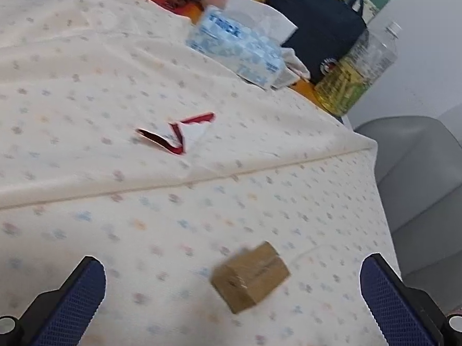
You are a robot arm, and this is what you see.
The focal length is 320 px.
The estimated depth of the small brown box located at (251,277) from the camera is 8 in.
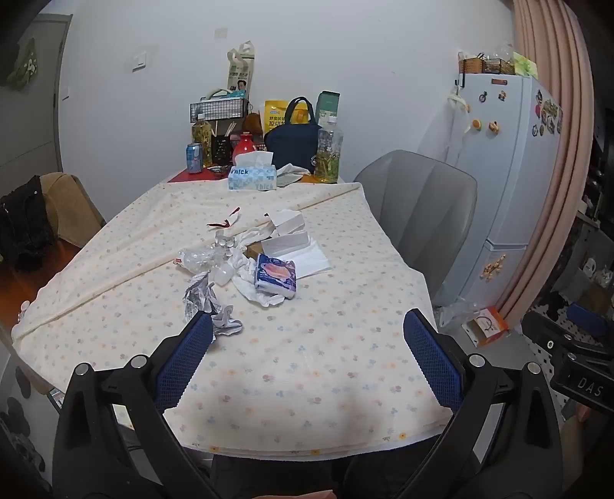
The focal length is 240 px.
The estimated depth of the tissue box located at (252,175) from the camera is 24 in.
